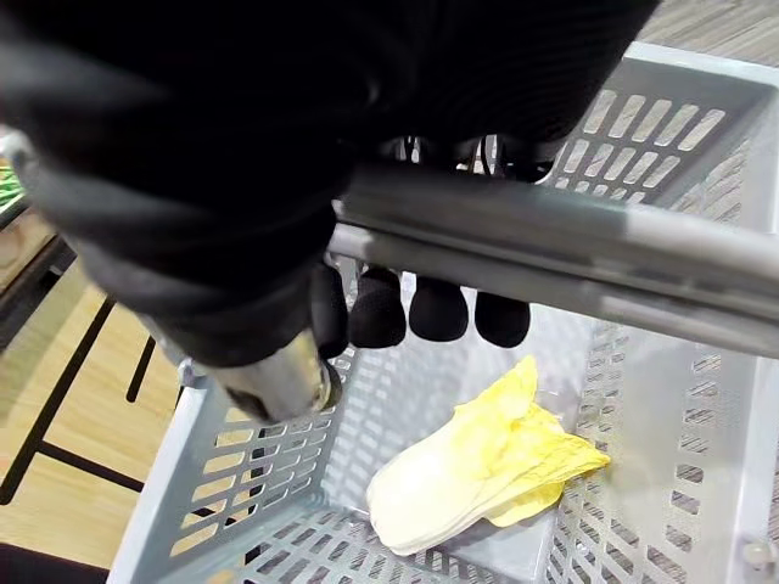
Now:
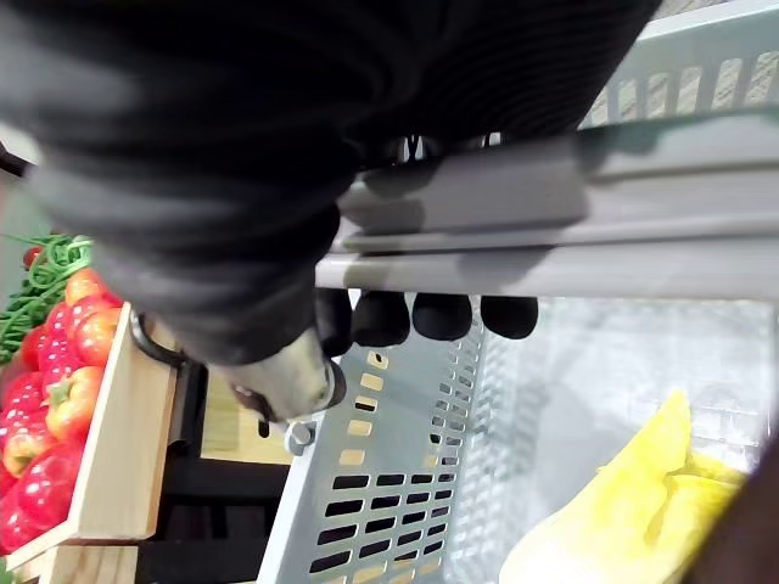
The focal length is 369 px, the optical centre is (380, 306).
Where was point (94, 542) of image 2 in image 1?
out of view
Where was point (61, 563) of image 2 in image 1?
out of view
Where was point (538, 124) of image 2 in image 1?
on the gripper
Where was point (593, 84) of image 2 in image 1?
on the gripper
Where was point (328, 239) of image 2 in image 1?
on the gripper
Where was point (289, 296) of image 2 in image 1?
on the gripper
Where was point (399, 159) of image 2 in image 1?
on the gripper
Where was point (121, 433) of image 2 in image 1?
out of view
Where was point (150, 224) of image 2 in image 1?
on the gripper
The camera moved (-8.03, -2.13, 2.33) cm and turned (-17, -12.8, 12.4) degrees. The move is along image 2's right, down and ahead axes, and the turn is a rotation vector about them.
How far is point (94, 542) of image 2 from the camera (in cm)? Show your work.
In image 1: out of view, so can't triangulate
Estimated depth ≈ 30.9 cm
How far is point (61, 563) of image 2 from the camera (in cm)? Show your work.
In image 1: out of view, so can't triangulate
Estimated depth ≈ 28.3 cm
